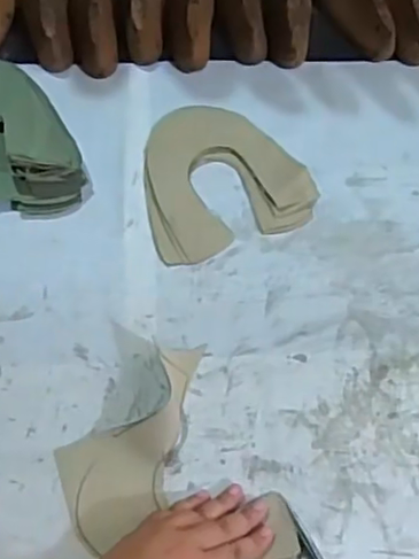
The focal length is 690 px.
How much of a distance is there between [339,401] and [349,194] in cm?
22.2

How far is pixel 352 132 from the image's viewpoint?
750 mm

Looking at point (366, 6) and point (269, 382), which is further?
point (366, 6)

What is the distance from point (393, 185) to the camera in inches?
28.31

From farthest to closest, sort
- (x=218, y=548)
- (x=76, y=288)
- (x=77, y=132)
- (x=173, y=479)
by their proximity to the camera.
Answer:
(x=77, y=132) → (x=76, y=288) → (x=173, y=479) → (x=218, y=548)

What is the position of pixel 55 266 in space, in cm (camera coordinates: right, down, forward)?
(-14.9, -1.2, 66.7)

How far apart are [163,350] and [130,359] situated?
32mm

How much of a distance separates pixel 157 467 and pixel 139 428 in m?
0.036

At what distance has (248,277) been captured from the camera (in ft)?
2.197

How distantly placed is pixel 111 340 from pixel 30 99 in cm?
26.3

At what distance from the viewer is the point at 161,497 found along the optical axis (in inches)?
22.49

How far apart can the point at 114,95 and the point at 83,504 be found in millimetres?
439

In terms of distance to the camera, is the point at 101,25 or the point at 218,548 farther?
the point at 101,25

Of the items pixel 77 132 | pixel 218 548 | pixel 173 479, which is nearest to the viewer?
pixel 218 548

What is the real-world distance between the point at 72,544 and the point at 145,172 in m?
0.367

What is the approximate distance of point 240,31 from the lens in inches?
30.34

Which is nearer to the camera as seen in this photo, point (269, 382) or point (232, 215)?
point (269, 382)

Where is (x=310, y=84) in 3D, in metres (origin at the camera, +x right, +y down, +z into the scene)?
(0.113, -0.217, 0.777)

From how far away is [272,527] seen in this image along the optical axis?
562mm

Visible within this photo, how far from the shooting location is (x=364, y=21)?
0.777m

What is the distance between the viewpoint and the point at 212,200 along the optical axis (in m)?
0.705

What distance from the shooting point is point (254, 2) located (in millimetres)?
759

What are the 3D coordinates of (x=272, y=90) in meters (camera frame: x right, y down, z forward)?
(0.070, -0.209, 0.769)
